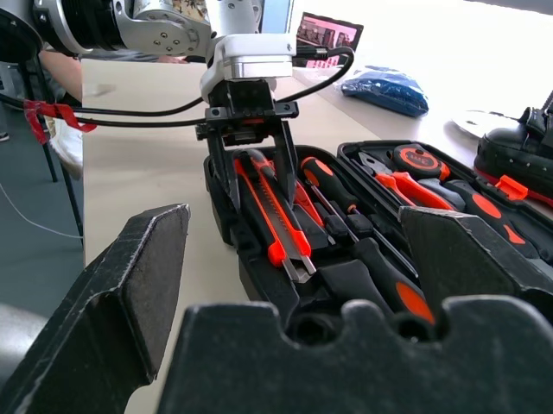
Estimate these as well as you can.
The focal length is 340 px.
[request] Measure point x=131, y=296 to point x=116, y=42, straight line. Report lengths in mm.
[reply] about 303 mm
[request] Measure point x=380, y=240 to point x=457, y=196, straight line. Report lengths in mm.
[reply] about 122 mm
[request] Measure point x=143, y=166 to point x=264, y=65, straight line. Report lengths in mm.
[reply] about 172 mm
